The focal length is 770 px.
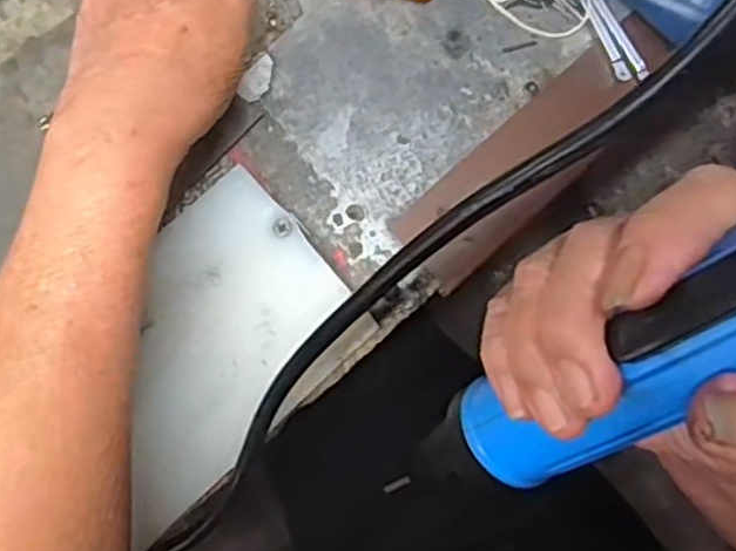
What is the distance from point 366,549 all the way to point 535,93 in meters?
0.26

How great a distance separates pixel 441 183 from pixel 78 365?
7.33 inches

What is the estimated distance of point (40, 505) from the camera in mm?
220

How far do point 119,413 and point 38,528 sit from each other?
40 mm

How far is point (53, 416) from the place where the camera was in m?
0.23

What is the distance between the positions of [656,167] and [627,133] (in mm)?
59

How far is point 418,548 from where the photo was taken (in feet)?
1.48

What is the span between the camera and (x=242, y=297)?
0.33 metres

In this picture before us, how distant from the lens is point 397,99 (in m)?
0.36

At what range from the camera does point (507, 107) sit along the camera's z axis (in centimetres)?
36.3

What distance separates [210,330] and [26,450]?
0.12 meters

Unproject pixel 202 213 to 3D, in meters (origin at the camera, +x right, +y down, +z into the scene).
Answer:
(-0.073, -0.028, 0.331)

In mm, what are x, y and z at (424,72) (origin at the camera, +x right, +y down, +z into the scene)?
(25, -98, 361)

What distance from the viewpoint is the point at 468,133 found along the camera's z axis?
360 mm

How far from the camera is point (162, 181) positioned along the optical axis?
255 mm

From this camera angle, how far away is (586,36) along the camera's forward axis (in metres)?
0.37

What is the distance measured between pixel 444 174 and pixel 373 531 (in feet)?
0.69

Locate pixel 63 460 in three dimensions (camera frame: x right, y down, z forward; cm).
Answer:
(-9.0, 5.2, 22.6)
